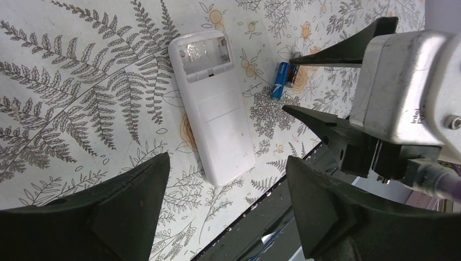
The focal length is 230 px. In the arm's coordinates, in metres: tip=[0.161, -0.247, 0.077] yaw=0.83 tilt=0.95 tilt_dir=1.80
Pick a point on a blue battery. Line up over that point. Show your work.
Blue battery: at (284, 68)
Where the gripper would land: (180, 145)
Offset right in the image ≈ 0.120 m
Offset up in the image ≈ 0.075 m
Image right, in the arm's axes = (cos(yaw), sin(yaw)) = (cos(0.83), sin(0.83)) = (0.675, 0.738)
Image up, in the arm's axes = (-sin(yaw), cos(yaw)) = (-0.738, 0.675)
Move = offset right × image right + offset up × image up = 0.120 × (0.675, 0.738) + 0.075 × (-0.738, 0.675) = (0.026, 0.139) m
Target = tip + move = (0.161, -0.247) + (0.026, 0.139) = (0.187, -0.108) m
Distance to move = √(0.026² + 0.139²) = 0.141 m
Lined up to begin with (within 0.02 m)? 0.141 ≥ 0.02, so no
